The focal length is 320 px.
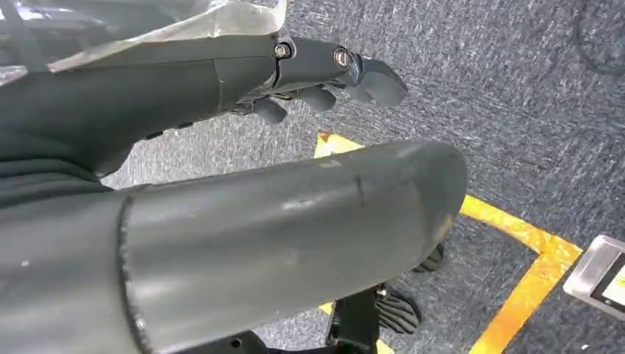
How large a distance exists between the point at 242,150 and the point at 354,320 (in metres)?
0.60

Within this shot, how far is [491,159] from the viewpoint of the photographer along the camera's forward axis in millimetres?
555

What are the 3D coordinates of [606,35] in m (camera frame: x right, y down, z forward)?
(0.413, -0.205, 0.448)

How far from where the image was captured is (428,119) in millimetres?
601

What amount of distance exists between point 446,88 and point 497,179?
0.612 feet

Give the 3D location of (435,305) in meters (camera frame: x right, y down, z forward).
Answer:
(0.252, 0.273, 0.675)

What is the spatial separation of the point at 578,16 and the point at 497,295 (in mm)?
485

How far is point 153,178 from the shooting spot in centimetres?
118.7

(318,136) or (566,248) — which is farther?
(318,136)

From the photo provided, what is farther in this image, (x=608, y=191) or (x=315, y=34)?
(x=315, y=34)

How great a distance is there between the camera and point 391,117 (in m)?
0.64

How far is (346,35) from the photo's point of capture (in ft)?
2.14

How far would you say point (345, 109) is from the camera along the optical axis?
27.27 inches

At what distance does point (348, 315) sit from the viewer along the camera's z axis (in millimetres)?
425

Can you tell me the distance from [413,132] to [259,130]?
41.0cm

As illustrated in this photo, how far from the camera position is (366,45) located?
0.64 m

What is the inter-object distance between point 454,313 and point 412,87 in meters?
0.47

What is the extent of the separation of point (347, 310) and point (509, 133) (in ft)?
1.30

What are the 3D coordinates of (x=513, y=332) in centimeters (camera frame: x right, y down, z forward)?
(37.6, 29.7, 60.1)

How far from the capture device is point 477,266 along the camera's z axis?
609 mm
